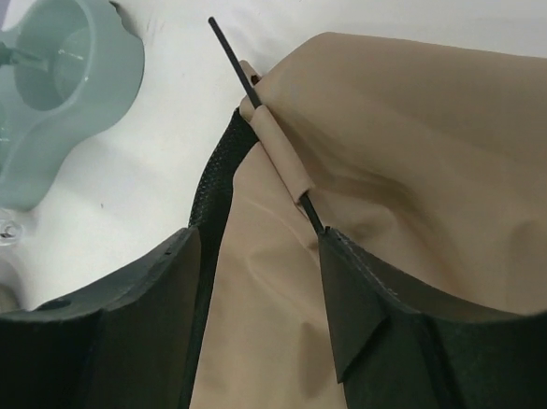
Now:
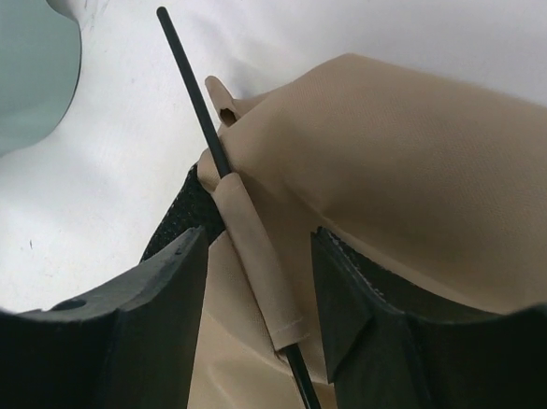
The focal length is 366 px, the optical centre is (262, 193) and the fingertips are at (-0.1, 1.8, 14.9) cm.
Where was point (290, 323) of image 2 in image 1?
[303, 179]
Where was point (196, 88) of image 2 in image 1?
[236, 61]
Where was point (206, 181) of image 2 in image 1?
[245, 115]
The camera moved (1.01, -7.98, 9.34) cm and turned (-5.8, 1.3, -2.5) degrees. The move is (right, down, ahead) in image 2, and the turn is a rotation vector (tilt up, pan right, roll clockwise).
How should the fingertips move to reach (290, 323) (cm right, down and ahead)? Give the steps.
Match in image 1: (303, 179)
Lens distortion: small
Corrected for the turn = (303, 179) rotated by (5.8, -1.3, 2.5) degrees = (296, 143)
Disparity in y = 143 - 323 = -180 px
Pixels from centre = 143 - 193 = -50 px
Depth = (focal length * move down - pixels from centre * move ahead) / disparity = (366 * (-7.98) - (-50) * 9.34) / (-180) = (-2920.68 - (-467)) / (-180) = -2453.68 / (-180) = 13.6 cm
Right of the camera = (x - centre x) * depth / focal length = (290 - 262) * 13.6 / 366 = 1.0 cm
Down from the camera = (y - centre y) * depth / focal length = (323 - 193) * 13.6 / 366 = 4.8 cm
Offset = (right, down, depth) - fingertips = (1.0, 4.8, 13.6) - (-0.1, 1.8, 14.9) = (1.1, 3.0, -1.3) cm
Would the fingertips close on that exact spot? maybe
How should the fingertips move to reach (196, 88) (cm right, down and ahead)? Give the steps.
Match in image 1: (236, 61)
Lens distortion: small
Corrected for the turn = (236, 61) rotated by (5.8, -1.3, 2.5) degrees = (233, 16)
Disparity in y = 16 - 88 = -72 px
Pixels from centre = 16 - 193 = -177 px
Depth = (focal length * move down - pixels from centre * move ahead) / disparity = (366 * (-7.98) - (-177) * 9.34) / (-72) = (-2920.68 - (-1653.18)) / (-72) = -1267.5 / (-72) = 17.6 cm
Right of the camera = (x - centre x) * depth / focal length = (196 - 262) * 17.6 / 366 = -3.2 cm
Down from the camera = (y - centre y) * depth / focal length = (88 - 193) * 17.6 / 366 = -5.0 cm
Offset = (right, down, depth) - fingertips = (-3.2, -5.0, 17.6) - (-0.1, 1.8, 14.9) = (-3.1, -6.8, 2.7) cm
Would the fingertips close on that exact spot? no
